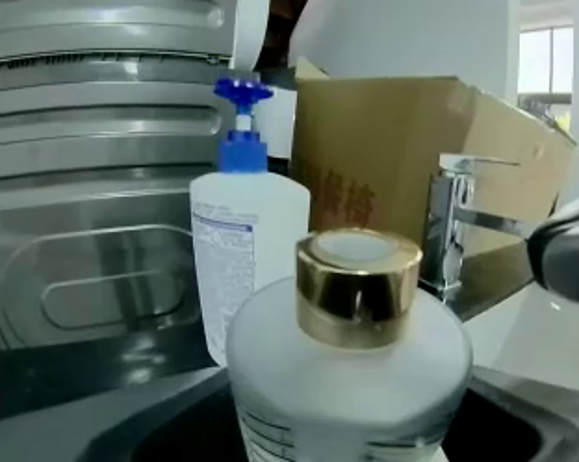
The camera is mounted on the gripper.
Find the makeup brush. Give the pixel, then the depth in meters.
No makeup brush in view, so I can't say.
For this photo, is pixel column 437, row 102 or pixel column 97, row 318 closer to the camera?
Closer: pixel column 437, row 102
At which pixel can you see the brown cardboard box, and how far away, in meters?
column 401, row 145, 0.398 meters
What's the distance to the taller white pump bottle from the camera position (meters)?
I'd say 0.159 meters.
